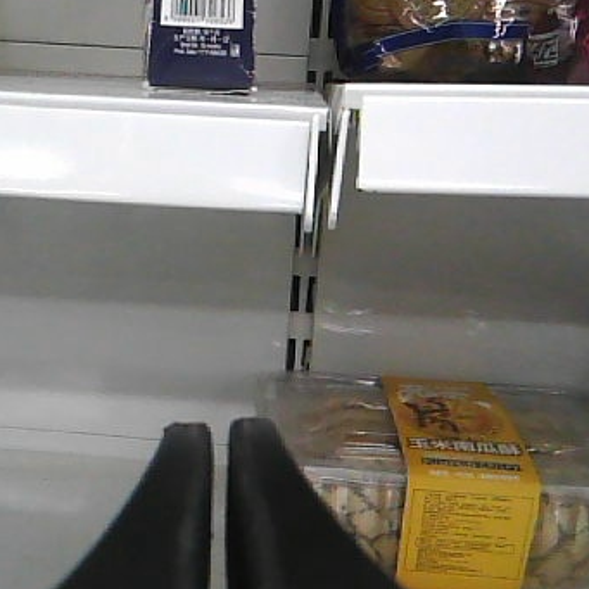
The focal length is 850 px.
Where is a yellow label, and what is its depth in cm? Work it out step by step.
Location: (456, 482)
Endpoints: (407, 491), (540, 483)
Size in the image = sqrt((540 - 407)^2 + (491 - 483)^2) = 133 px
Physical size ≈ 7.1 cm
Depth = focal length * physical size / size in the image = 850 * 7.1 / 133 = 45.4 cm
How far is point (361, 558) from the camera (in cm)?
8.3
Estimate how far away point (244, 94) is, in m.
0.34
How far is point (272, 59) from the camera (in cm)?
59.1
